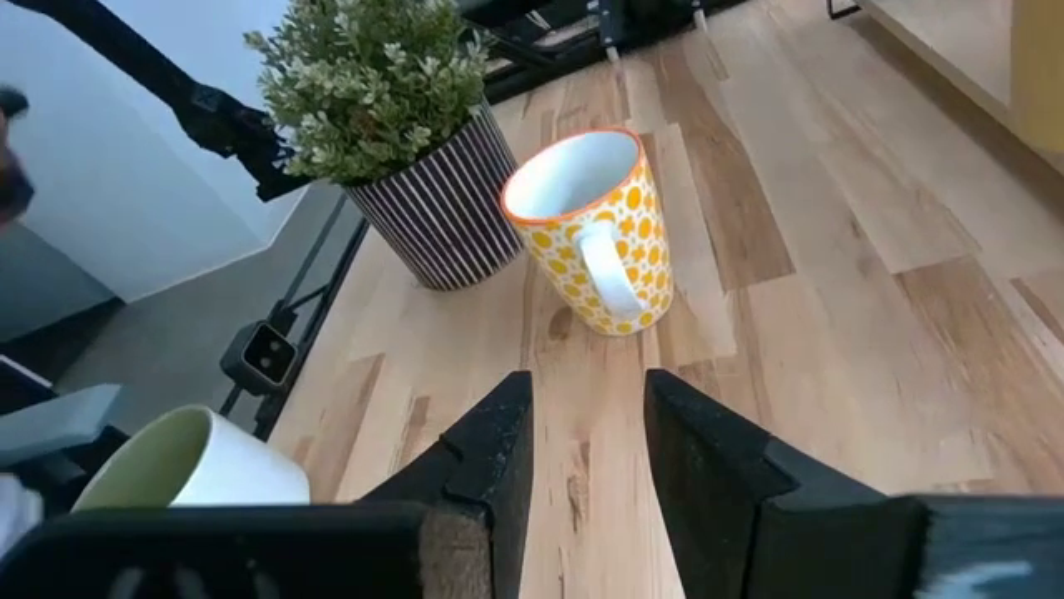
What's the real length of the dotted mug at (577, 180), longest dimension in centimetres? Round it. Number only. -> 13
Is the dotted mug at (577, 180)'s width bigger than 16 cm? Reply YES or NO. -> NO
Give the depth of the white mug at (211, 465) relative to the camera. (in centimetres) Round it. Number only. -> 29
I'd like to know the distance between the dotted mug at (577, 180) and the white mug at (211, 465). (in centimetres) Round it. Number only. -> 27
What's the camera's distance to the dotted mug at (577, 180) in centimetres? Round it. Number only. -> 34
